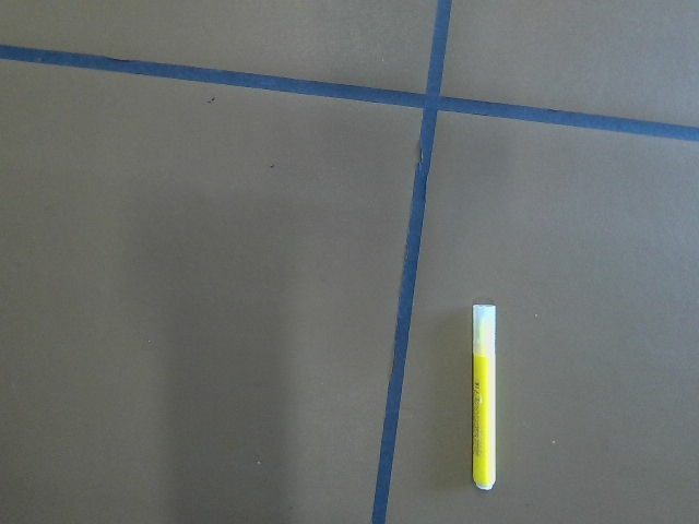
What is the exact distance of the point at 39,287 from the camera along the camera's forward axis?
0.373m

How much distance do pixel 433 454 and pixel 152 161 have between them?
0.300 meters

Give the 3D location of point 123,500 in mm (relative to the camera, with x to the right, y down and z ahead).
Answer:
(-169, 180, 376)

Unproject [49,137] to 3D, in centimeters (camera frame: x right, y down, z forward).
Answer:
(-22.2, -9.1, 37.1)

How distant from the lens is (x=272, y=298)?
37.3cm

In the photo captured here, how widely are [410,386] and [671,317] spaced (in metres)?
0.199

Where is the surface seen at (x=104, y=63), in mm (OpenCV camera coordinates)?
(-181, -144, 370)

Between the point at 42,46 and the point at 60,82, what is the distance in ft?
0.099

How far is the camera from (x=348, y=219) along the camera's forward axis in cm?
37.1

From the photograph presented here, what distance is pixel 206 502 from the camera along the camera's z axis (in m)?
0.376

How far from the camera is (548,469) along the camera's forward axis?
0.375 meters

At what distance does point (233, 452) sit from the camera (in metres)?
0.375

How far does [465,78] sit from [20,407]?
0.410 metres

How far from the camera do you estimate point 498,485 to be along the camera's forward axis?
37.5 cm

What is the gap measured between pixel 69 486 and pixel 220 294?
18.4 centimetres

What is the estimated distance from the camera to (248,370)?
14.72 inches

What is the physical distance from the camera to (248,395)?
1.228ft

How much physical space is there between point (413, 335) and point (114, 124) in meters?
0.269
